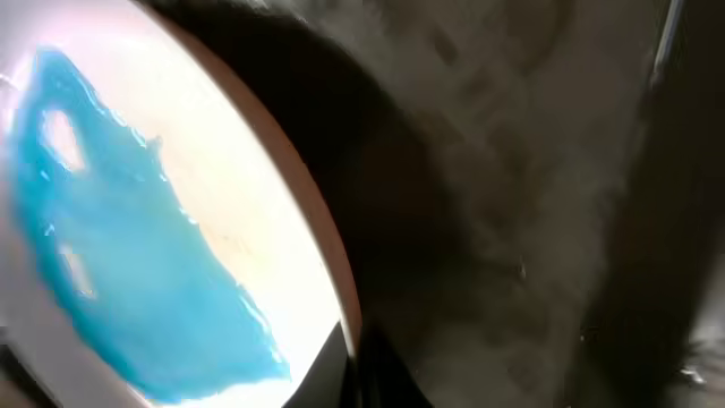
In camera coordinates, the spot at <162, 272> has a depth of 5.0 in.
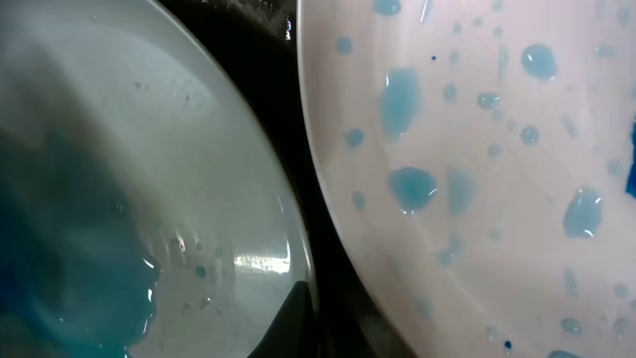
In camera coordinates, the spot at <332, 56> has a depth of 3.1 in.
